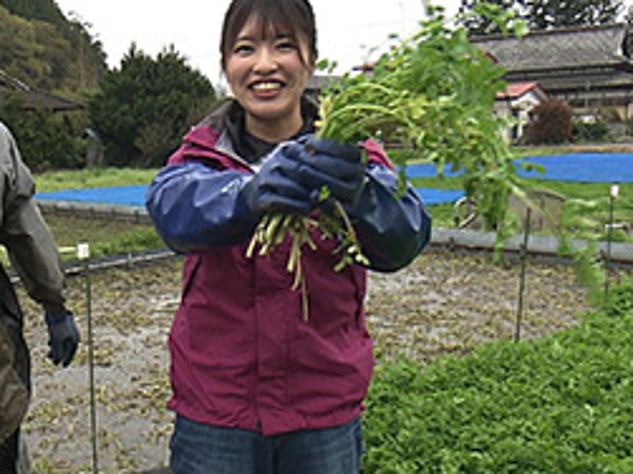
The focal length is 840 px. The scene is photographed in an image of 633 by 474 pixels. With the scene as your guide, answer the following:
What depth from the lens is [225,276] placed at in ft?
6.02

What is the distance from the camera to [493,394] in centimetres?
328

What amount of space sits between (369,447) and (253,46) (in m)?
1.62

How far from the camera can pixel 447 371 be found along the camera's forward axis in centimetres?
363

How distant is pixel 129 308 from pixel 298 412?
21.0 ft

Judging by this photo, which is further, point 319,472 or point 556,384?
point 556,384

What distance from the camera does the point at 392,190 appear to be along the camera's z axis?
171cm

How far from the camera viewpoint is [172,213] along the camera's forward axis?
5.49 feet

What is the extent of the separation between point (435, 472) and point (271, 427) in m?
1.03

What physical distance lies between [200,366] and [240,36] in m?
0.72

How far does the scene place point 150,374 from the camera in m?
5.71

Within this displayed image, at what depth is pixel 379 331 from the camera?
6.93m

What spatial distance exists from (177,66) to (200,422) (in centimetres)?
2519

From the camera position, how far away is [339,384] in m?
1.89

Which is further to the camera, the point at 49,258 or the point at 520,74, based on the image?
the point at 520,74

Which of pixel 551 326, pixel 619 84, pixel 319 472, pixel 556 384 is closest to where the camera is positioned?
pixel 319 472

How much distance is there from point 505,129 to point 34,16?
64783 millimetres

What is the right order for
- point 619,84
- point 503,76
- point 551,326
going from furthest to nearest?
point 619,84, point 551,326, point 503,76

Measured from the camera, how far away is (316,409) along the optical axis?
1858 mm

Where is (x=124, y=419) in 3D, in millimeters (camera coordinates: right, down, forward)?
(-1122, 1073, 4784)

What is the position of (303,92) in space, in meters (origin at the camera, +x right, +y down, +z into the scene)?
(-0.04, -0.32, 1.96)

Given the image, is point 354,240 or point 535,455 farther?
point 535,455

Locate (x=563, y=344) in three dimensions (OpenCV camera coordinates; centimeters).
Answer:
(111, 51, 412)
